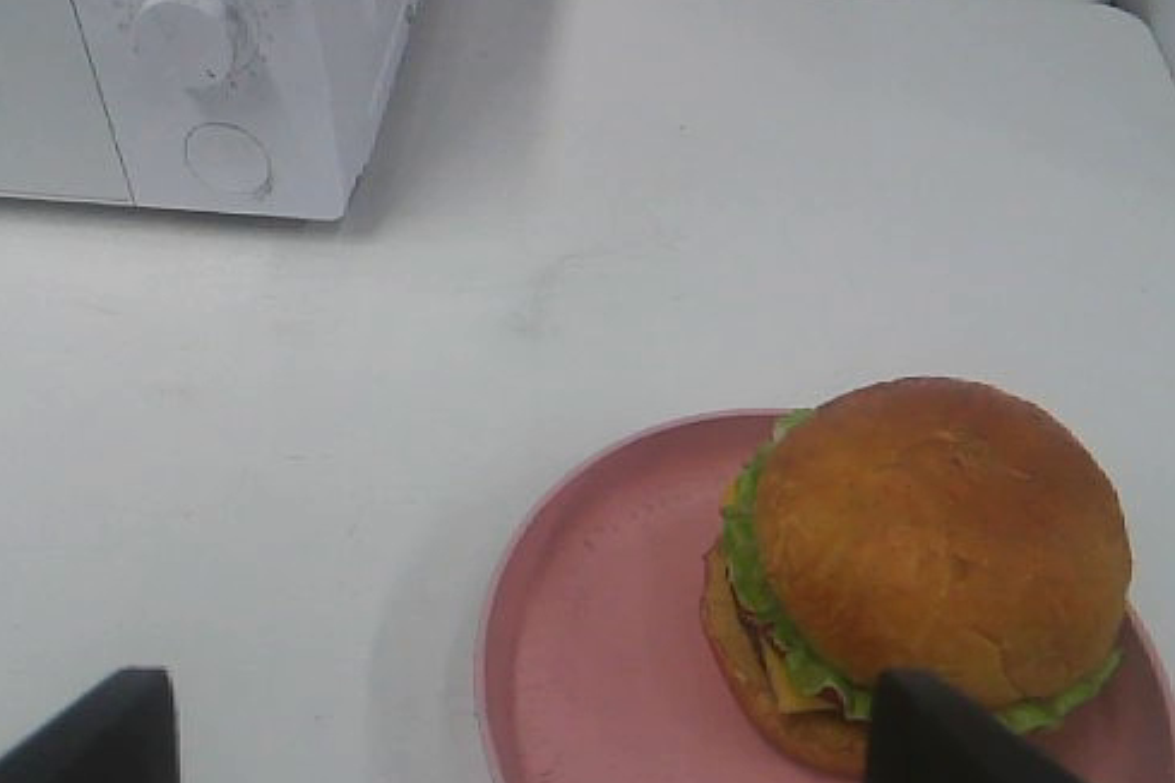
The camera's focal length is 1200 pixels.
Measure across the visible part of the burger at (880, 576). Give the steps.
True size ≈ 12.3 cm
Opposite edges: (705, 620), (1123, 517)
Size in the image = √((1123 − 705)² + (620 − 517)²) = 431 px
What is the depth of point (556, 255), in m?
0.534
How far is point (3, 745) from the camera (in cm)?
38.0
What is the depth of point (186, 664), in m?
0.400
